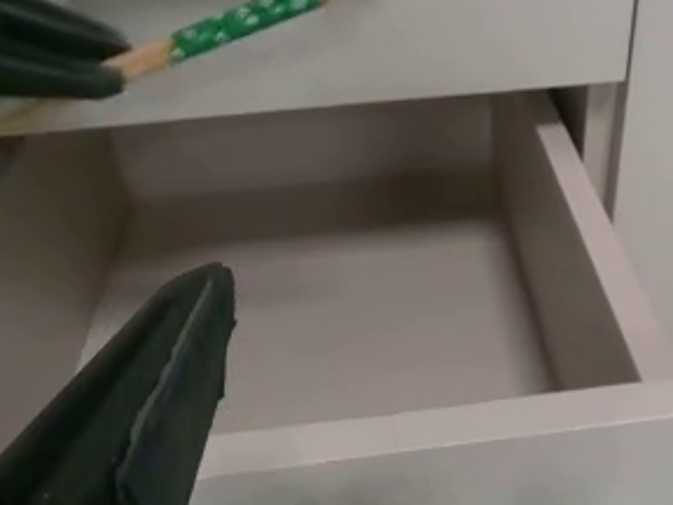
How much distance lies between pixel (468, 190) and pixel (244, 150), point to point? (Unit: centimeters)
17.4 cm.
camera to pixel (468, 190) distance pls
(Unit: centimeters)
58.5 cm.
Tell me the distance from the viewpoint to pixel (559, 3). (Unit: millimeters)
371 mm.
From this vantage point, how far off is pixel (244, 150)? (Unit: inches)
24.0 in.
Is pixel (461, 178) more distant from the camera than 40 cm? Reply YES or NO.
YES.
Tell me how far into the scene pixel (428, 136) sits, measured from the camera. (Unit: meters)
0.595 m.
